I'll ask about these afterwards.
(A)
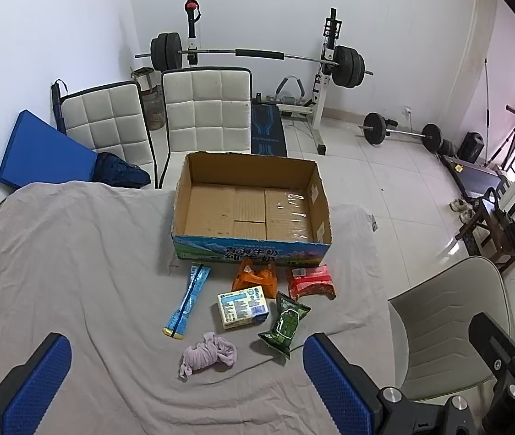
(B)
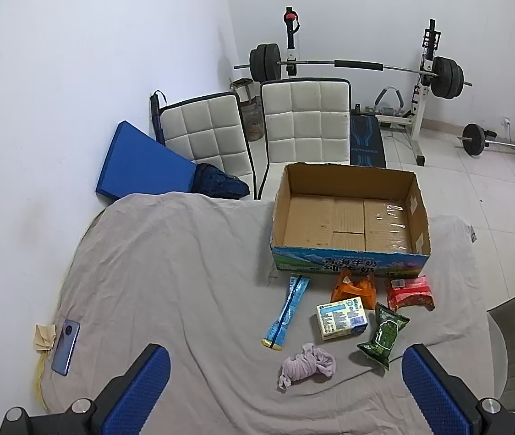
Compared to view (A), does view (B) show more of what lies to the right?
No
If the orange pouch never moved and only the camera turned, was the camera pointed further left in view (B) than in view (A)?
Yes
